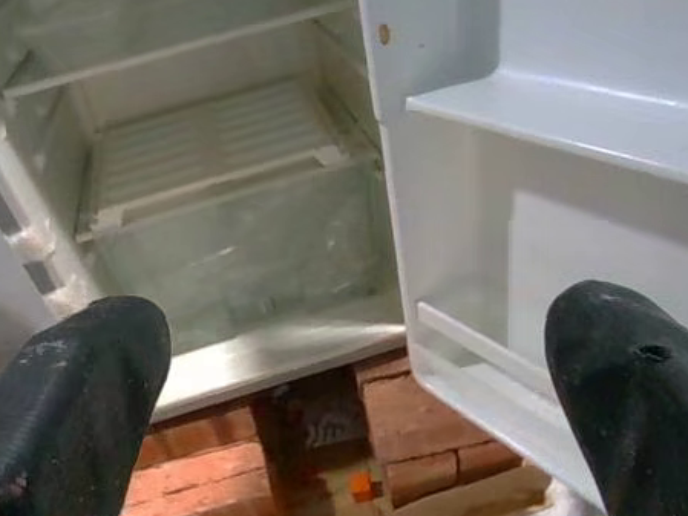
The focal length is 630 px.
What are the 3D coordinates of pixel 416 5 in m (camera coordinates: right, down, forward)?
(0.051, -0.180, 0.458)

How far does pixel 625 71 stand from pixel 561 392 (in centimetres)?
38.4

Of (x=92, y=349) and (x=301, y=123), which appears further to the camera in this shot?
(x=301, y=123)

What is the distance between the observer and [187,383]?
80.9cm

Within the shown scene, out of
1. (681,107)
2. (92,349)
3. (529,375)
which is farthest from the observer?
(529,375)

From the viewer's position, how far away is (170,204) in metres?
0.723

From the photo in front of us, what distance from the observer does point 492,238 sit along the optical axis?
0.587 m

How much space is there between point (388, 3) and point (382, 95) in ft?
0.216

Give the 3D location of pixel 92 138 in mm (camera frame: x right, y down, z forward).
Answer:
(-359, -169, 881)

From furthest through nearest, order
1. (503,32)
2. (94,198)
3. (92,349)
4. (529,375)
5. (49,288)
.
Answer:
(94,198)
(49,288)
(529,375)
(503,32)
(92,349)

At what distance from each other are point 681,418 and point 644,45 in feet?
1.311

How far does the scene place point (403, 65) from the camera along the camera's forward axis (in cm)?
47.7

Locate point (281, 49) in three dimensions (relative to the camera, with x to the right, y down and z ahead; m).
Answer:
(-0.093, -0.301, 0.917)

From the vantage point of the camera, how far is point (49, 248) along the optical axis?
0.627 meters

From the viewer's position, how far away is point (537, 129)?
0.420 meters

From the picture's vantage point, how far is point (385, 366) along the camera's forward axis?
841 millimetres

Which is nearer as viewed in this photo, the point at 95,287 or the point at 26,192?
the point at 26,192

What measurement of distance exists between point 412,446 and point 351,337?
0.530 feet

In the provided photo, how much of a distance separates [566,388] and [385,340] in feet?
2.423

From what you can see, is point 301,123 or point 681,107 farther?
point 301,123

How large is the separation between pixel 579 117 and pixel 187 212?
0.464 m

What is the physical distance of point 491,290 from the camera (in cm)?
62.3

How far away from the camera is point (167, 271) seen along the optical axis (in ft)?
2.567
